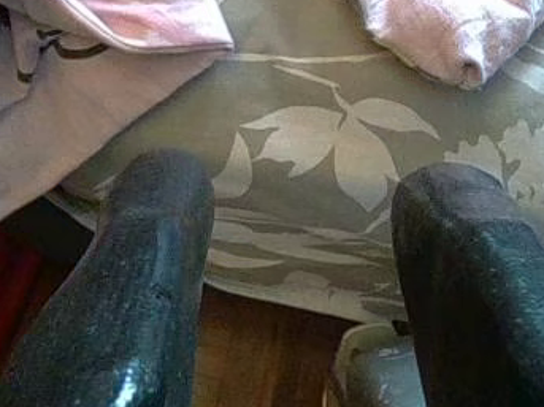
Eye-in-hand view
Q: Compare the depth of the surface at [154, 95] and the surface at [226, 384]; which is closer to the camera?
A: the surface at [154, 95]
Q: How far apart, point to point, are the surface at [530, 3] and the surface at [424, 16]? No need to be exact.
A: about 4 cm
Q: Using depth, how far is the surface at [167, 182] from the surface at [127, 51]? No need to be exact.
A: about 17 cm
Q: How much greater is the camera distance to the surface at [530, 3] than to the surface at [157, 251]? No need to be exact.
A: about 18 cm
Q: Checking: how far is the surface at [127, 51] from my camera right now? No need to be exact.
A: about 24 cm
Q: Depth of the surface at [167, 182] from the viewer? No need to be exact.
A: about 9 cm
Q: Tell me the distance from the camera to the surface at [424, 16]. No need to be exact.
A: about 24 cm
